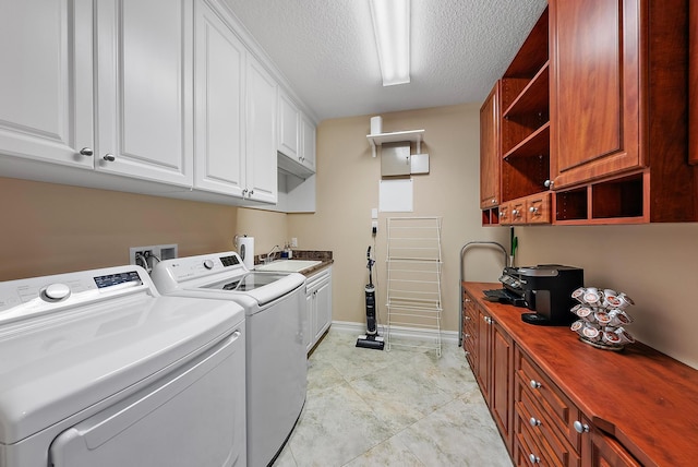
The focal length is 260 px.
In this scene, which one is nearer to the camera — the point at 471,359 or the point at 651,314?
the point at 651,314

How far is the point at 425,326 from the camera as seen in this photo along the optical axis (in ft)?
9.80

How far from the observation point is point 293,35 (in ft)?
6.08

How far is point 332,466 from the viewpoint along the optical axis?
1.42m

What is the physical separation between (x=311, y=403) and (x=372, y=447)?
0.56 m

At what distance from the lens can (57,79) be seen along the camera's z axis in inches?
34.6

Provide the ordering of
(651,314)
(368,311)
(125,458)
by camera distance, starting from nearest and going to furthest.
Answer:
(125,458) < (651,314) < (368,311)

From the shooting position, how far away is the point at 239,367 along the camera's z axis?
1112mm

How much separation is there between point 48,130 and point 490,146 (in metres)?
2.68

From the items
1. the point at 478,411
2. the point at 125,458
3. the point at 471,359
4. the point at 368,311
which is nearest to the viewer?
the point at 125,458

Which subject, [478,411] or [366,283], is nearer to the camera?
[478,411]

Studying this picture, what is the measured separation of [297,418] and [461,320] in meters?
1.94

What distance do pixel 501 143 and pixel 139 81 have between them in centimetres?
228

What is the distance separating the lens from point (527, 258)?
2.32m

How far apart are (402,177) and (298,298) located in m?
2.00

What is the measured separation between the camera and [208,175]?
153cm

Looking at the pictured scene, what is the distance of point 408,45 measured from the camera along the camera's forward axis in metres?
1.92

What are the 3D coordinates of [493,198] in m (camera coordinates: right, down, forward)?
(1.21, -0.30, 2.19)

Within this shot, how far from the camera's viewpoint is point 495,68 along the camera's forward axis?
2.24 metres

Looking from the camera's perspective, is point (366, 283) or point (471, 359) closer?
point (471, 359)

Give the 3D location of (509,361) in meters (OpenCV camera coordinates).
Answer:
(0.86, 0.68, 1.39)

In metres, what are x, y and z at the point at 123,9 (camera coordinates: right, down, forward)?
(-0.92, -0.91, 1.07)

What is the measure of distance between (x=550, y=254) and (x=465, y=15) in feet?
5.75
